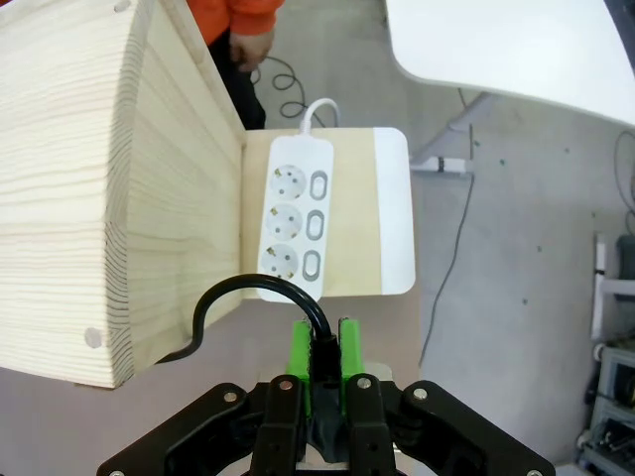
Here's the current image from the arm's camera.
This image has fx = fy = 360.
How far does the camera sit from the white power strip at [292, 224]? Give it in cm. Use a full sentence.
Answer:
Along the camera's viewing axis, the white power strip at [292, 224] is 37.2 cm out.
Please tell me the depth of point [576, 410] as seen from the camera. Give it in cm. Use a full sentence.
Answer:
Point [576, 410] is at a depth of 137.6 cm.
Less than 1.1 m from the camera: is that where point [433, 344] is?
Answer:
nope
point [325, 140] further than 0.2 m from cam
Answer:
yep
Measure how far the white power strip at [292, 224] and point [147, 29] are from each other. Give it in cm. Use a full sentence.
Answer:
The vector from the white power strip at [292, 224] to point [147, 29] has a length of 25.7 cm.
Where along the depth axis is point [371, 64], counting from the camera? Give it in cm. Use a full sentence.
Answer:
The estimated depth of point [371, 64] from the camera is 144.3 cm.
